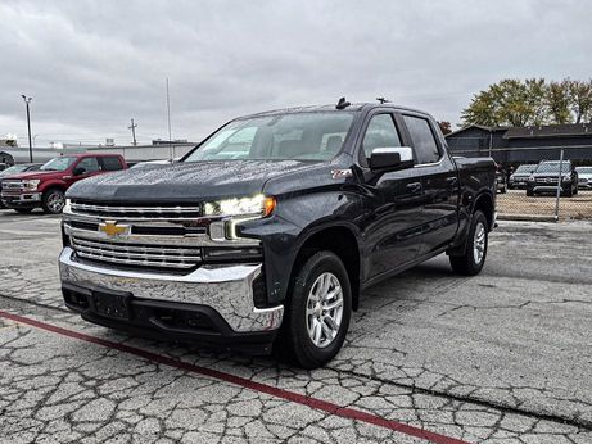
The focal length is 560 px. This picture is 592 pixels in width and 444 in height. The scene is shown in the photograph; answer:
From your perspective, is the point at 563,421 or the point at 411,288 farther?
the point at 411,288

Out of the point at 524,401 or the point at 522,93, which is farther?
the point at 522,93

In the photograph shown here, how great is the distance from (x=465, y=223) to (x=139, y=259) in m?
4.13

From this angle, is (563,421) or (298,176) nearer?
(563,421)

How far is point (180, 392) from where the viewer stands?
3.37 m

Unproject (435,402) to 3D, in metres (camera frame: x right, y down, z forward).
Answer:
(0.82, 1.06, 3.28)

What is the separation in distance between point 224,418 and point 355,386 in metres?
0.90

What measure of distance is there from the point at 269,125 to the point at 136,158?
57.8m

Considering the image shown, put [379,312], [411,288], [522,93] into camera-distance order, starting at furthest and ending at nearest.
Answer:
[522,93]
[411,288]
[379,312]

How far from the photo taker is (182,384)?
11.4 feet

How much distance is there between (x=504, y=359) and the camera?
3949mm

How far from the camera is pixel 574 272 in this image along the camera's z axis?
7.14 metres

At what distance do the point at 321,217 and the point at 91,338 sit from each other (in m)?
2.18

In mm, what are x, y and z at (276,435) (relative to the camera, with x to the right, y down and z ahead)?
(-101, 1115, 2859)

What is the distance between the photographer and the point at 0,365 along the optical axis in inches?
151

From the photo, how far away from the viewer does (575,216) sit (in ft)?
48.7

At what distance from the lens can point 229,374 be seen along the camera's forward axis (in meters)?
3.66

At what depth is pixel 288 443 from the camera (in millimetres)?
2786

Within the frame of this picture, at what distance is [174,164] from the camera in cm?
451

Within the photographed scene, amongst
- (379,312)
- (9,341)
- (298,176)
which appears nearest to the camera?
(298,176)

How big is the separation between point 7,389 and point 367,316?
3.00 meters

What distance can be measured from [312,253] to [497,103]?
78254 millimetres

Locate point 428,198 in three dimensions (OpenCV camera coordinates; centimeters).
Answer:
(125, -22, 540)
